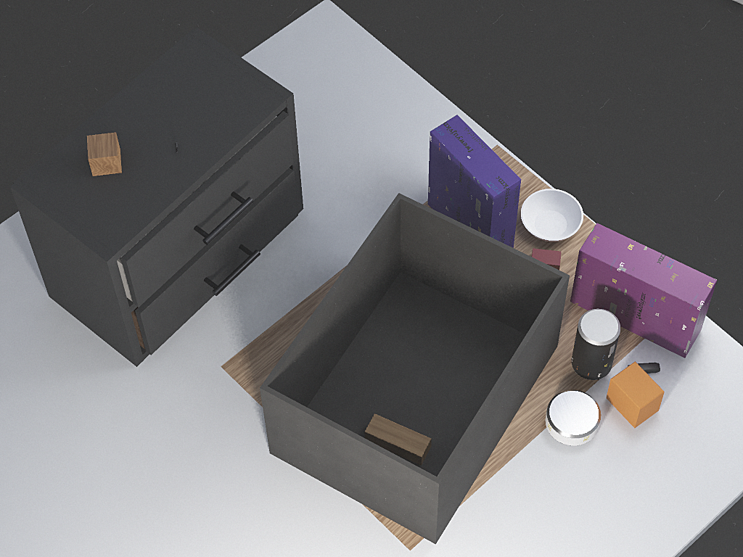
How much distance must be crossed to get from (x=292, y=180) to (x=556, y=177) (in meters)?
1.371

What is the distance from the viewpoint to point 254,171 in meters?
2.545

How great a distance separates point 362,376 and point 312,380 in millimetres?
103

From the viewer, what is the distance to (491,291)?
2.609 m

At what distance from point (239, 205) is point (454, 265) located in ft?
1.173

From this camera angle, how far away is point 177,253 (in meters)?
2.498

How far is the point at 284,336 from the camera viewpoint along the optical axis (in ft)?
8.738

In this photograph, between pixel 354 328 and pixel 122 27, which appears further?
pixel 122 27

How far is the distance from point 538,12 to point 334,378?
1848 millimetres

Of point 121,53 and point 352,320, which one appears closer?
point 352,320

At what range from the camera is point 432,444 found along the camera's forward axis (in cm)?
255.4

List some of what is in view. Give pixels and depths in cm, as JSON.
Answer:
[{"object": "block", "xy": [397, 439], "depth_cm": 252.6}, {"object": "box", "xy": [642, 289], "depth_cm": 254.5}]

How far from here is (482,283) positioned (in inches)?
102.48

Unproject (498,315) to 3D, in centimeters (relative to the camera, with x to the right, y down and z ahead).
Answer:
(20.7, 6.0, 265.6)

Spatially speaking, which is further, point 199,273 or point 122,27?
point 122,27

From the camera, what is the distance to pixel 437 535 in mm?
2447

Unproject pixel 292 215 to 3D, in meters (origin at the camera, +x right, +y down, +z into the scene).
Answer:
(-0.133, -0.106, 2.750)

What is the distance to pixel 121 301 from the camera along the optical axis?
2.470 m
